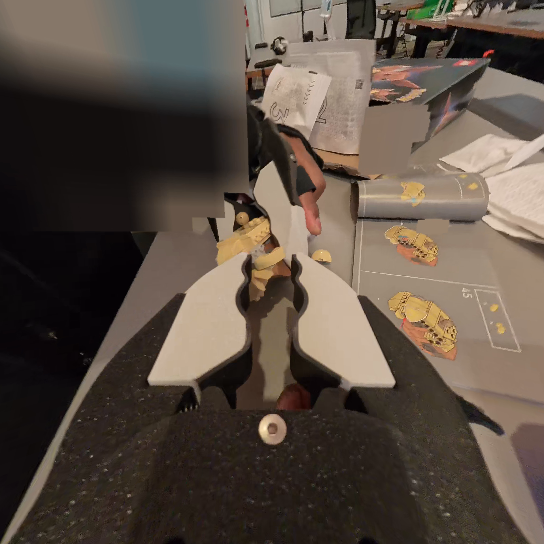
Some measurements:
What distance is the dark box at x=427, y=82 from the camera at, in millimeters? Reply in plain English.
Seen from the camera, the dark box at x=427, y=82 lies at a depth of 369 millimeters.
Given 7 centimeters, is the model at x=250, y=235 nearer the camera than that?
No
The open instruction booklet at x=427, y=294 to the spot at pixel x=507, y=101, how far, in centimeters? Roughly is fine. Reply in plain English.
The real-world distance between the open instruction booklet at x=427, y=294 and the spot at pixel x=507, y=101 is approximately 56 centimeters.
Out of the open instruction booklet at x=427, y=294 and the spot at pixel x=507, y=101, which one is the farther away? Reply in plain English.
Of the two, the open instruction booklet at x=427, y=294 and the spot at pixel x=507, y=101, the farther is the spot at pixel x=507, y=101.
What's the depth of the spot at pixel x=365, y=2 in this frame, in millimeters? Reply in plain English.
In this image, the depth of the spot at pixel x=365, y=2 is roughly 2866 millimeters.
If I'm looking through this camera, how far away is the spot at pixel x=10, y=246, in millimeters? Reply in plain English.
The spot at pixel x=10, y=246 sits 172 millimeters from the camera.
